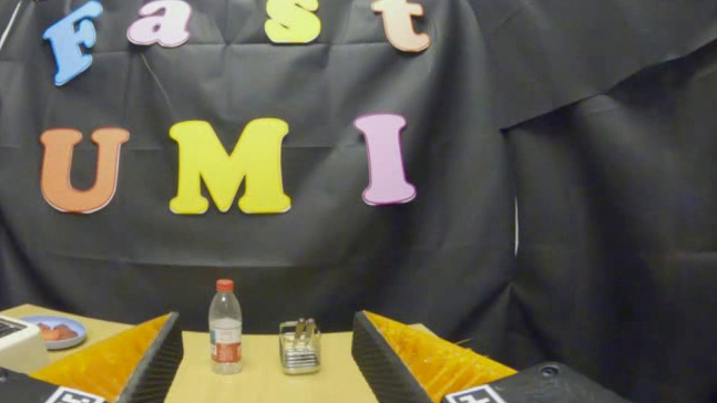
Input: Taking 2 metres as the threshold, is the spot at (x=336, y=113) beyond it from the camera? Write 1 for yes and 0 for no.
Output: 0
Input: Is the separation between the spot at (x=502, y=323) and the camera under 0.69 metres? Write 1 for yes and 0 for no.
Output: 0
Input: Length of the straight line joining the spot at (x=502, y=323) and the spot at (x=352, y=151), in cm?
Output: 85.3 centimetres
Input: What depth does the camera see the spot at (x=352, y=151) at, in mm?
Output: 1066 millimetres
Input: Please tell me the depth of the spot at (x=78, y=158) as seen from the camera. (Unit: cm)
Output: 83.7 centimetres
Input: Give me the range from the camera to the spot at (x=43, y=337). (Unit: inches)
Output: 19.6 inches
